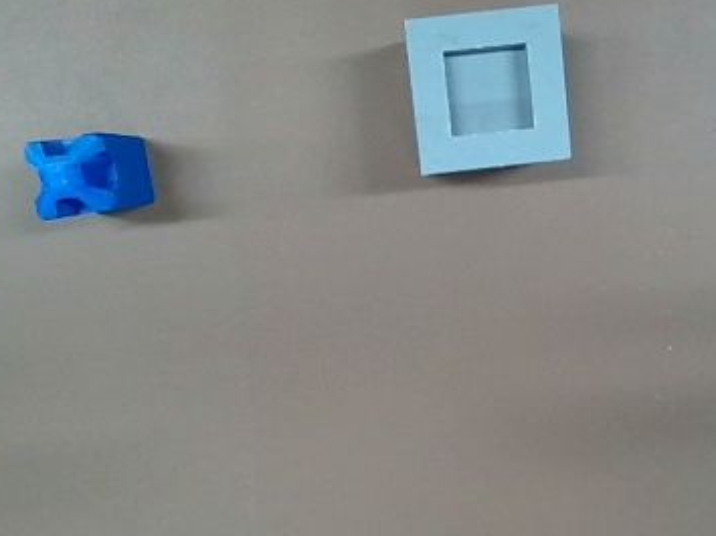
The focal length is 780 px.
Find out if the spot at (460, 128) is farther than 0.25 m from the camera
Answer yes or no. yes
distance from camera to the spot at (625, 480) in meters? I'd estimate 0.56 m.
Depth to the spot at (306, 158), please. In meters, please. I'd estimate 0.54 m.
The recess floor at (490, 90) and the spot at (375, 458): which of them is farther from the lens? the spot at (375, 458)
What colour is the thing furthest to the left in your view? Bright blue
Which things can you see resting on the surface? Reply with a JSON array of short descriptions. ["blue piece with an X-shaped end", "light blue square block with a square recess"]
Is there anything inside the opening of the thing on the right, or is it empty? The opening is empty.
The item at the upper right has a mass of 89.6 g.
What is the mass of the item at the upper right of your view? 89.6 g
